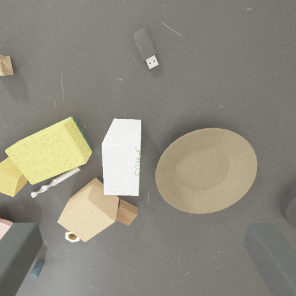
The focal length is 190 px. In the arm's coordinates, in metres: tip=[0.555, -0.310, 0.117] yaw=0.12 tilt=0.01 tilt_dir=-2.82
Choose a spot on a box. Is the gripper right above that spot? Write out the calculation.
Box: pixel (122, 158)
Where the gripper would land: (142, 115)
Error right in the picture ≈ -0.021 m
Error up in the picture ≈ -0.021 m
Picture right, in the arm's axes = (cos(yaw), sin(yaw)) = (cos(0.12), sin(0.12)) = (0.993, 0.120)
Picture up, in the arm's axes = (-sin(yaw), cos(yaw)) = (-0.120, 0.993)
Move = error right × picture right + error up × picture up = -0.021 × (0.993, 0.120) + (-0.021) × (-0.120, 0.993) = (-0.018, -0.023) m
New position = tip + move = (0.555, -0.310) + (-0.018, -0.023) = (0.537, -0.333) m
Length of the move = √((-0.018)² + (-0.023)²) = 0.029 m
Lined up (within 0.02 m)? 0.029 ≥ 0.02, so no
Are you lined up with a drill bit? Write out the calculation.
Drill bit: pixel (57, 180)
Where the gripper would land: (142, 115)
Error right in the picture ≈ -0.136 m
Error up in the picture ≈ -0.103 m
Picture right, in the arm's axes = (cos(yaw), sin(yaw)) = (cos(0.12), sin(0.12)) = (0.993, 0.120)
Picture up, in the arm's axes = (-sin(yaw), cos(yaw)) = (-0.120, 0.993)
Move = error right × picture right + error up × picture up = -0.136 × (0.993, 0.120) + (-0.103) × (-0.120, 0.993) = (-0.123, -0.119) m
New position = tip + move = (0.555, -0.310) + (-0.123, -0.119) = (0.432, -0.429) m
Length of the move = √((-0.123)² + (-0.119)²) = 0.171 m
Lined up (within 0.02 m)? 0.171 ≥ 0.02, so no
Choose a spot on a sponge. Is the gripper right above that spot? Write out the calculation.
Sponge: pixel (51, 151)
Where the gripper would land: (142, 115)
Error right in the picture ≈ -0.118 m
Error up in the picture ≈ -0.037 m
Picture right, in the arm's axes = (cos(yaw), sin(yaw)) = (cos(0.12), sin(0.12)) = (0.993, 0.120)
Picture up, in the arm's axes = (-sin(yaw), cos(yaw)) = (-0.120, 0.993)
Move = error right × picture right + error up × picture up = -0.118 × (0.993, 0.120) + (-0.037) × (-0.120, 0.993) = (-0.113, -0.051) m
New position = tip + move = (0.555, -0.310) + (-0.113, -0.051) = (0.442, -0.361) m
Length of the move = √((-0.113)² + (-0.051)²) = 0.124 m
Lined up (within 0.02 m)? 0.124 ≥ 0.02, so no
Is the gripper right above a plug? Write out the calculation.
Plug: pixel (145, 47)
Where the gripper would land: (142, 115)
Error right in the picture ≈ 0.004 m
Error up in the picture ≈ 0.083 m
Picture right, in the arm's axes = (cos(yaw), sin(yaw)) = (cos(0.12), sin(0.12)) = (0.993, 0.120)
Picture up, in the arm's axes = (-sin(yaw), cos(yaw)) = (-0.120, 0.993)
Move = error right × picture right + error up × picture up = 0.004 × (0.993, 0.120) + 0.083 × (-0.120, 0.993) = (-0.006, 0.083) m
New position = tip + move = (0.555, -0.310) + (-0.006, 0.083) = (0.549, -0.227) m
Length of the move = √((-0.006)² + 0.083²) = 0.083 m
Lined up (within 0.02 m)? 0.083 ≥ 0.02, so no
